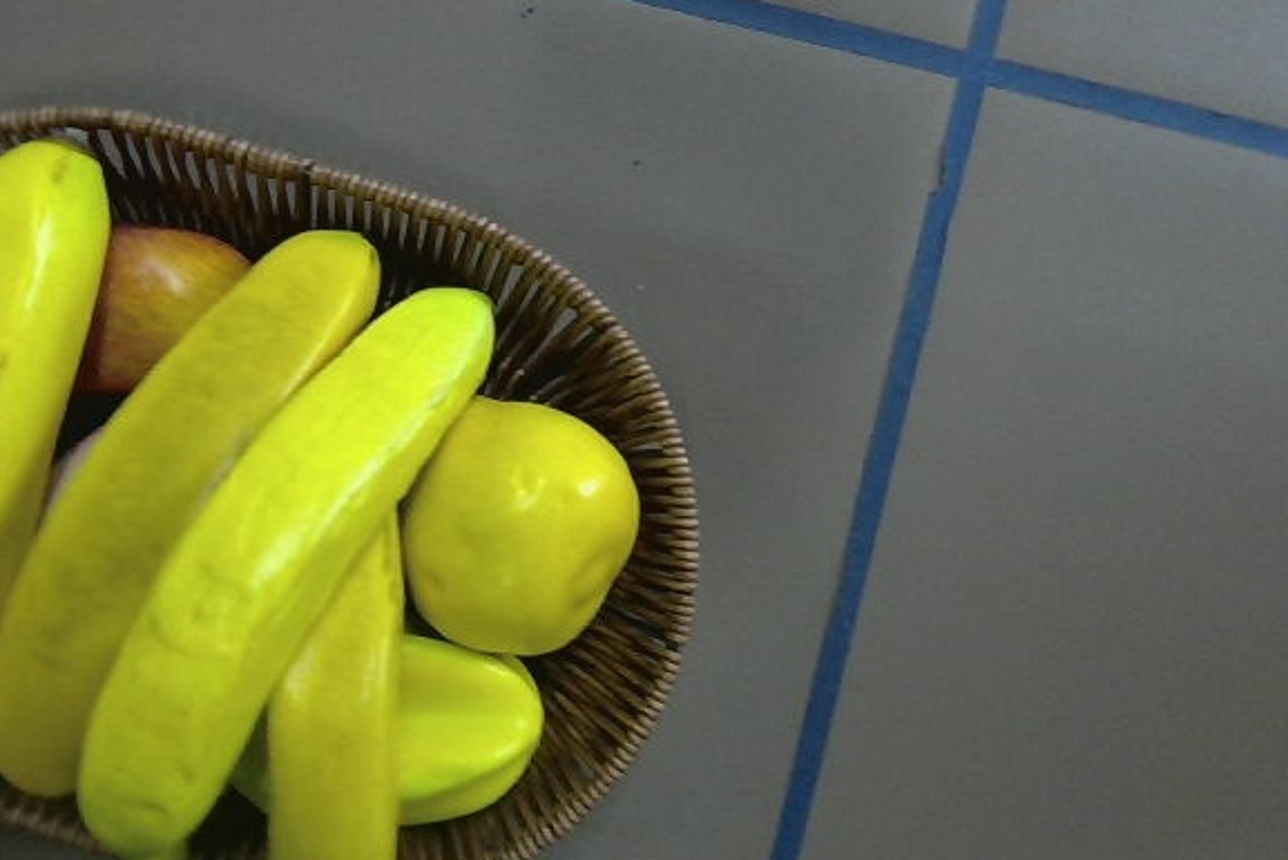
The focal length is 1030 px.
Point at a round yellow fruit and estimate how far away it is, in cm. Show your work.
Position in the image: (521, 510)
Edges: (454, 639), (577, 421)
Span in pixels = √((577 - 454)² + (639 - 421)²) = 250 px
Actual span ≈ 7.5 cm
Depth = focal length · actual span / span in pixels = 1030 · 7.5 / 250 = 30.9 cm
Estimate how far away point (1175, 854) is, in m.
0.38
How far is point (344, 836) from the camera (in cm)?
26.8
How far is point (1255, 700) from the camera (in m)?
0.37
